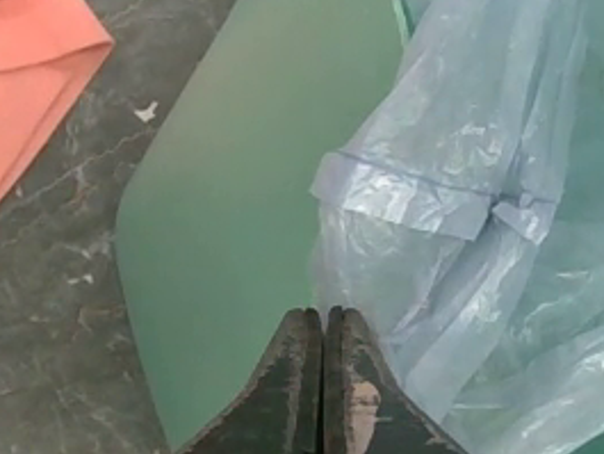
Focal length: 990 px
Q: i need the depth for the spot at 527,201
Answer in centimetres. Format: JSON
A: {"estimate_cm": 14.6}
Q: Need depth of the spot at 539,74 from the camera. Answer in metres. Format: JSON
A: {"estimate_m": 0.149}
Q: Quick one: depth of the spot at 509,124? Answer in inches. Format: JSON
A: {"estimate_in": 5.7}
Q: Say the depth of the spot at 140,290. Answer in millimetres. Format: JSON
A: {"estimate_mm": 357}
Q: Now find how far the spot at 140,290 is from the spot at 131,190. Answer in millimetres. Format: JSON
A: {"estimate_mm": 38}
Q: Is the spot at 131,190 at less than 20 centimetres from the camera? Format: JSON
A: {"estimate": false}
